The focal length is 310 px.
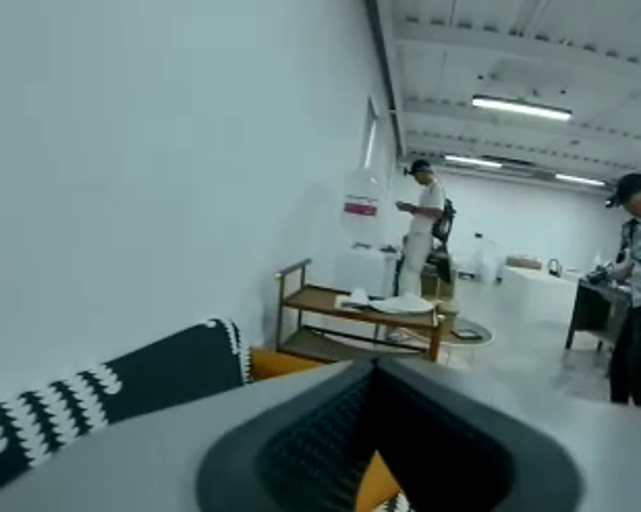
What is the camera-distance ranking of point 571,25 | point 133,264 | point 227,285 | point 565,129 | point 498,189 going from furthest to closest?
point 498,189 → point 565,129 → point 571,25 → point 227,285 → point 133,264

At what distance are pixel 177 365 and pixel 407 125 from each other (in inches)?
169.80

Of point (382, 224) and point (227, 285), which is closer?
point (227, 285)

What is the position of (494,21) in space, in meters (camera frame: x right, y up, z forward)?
(1.381, 1.886, 1.859)

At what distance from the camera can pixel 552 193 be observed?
150.96 inches

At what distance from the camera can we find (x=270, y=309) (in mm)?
1454

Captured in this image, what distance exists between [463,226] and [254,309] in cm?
387.4

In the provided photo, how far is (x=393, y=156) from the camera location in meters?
4.295

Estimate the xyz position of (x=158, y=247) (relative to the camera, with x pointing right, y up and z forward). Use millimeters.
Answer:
(-392, 13, 735)

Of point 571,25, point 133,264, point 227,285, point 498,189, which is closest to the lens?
point 133,264

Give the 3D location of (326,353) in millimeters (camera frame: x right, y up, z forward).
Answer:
(22, -424, 1358)

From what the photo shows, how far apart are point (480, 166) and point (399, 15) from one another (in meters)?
2.775

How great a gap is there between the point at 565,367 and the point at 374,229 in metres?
2.115

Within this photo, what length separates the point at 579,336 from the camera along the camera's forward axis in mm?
2735

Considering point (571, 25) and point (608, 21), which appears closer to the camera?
point (608, 21)

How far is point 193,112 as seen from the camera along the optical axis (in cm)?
73.4

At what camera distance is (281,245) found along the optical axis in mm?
1440

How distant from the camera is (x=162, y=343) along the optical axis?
0.771 metres

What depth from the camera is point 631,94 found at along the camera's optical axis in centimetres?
204.0

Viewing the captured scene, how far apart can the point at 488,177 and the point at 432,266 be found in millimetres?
2260

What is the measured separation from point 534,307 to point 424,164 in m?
2.410

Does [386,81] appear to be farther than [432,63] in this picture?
Yes

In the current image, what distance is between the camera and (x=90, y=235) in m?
0.550
